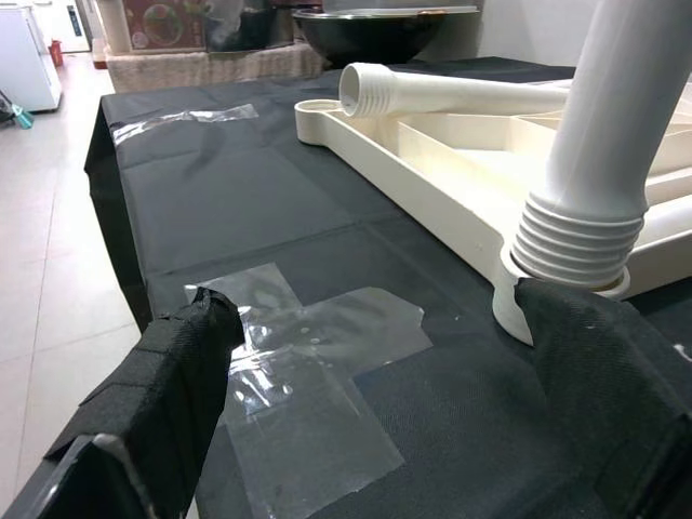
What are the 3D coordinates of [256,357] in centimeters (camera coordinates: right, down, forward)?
(-4.3, 4.5, 20.9)

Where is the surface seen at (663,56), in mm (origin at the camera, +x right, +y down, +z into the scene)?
(103, -67, 146)

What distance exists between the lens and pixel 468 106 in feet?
1.443

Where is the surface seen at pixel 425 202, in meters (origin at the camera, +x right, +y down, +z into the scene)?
(0.052, -0.039, 0.305)

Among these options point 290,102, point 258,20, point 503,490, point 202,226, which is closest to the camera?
point 503,490

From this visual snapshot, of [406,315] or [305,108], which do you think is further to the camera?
[305,108]

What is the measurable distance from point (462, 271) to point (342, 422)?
12.7 cm

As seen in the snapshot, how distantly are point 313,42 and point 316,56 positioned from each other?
202mm

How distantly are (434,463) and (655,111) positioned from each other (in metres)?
0.148

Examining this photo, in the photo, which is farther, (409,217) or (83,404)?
(409,217)

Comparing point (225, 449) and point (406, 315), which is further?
point (406, 315)

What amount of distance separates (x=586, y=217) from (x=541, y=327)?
0.101 meters

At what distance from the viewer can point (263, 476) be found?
159mm

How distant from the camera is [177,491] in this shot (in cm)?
7.4

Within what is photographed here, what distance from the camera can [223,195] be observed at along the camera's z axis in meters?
0.362

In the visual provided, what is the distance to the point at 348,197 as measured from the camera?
0.357 m

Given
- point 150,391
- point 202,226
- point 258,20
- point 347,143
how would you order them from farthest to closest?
point 258,20 > point 347,143 > point 202,226 > point 150,391

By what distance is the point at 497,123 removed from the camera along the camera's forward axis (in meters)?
0.435

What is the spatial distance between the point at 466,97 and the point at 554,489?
0.372 metres

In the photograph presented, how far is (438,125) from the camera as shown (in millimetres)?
436

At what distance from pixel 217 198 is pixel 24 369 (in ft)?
3.725

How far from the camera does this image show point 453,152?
362 mm

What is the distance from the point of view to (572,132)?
173mm
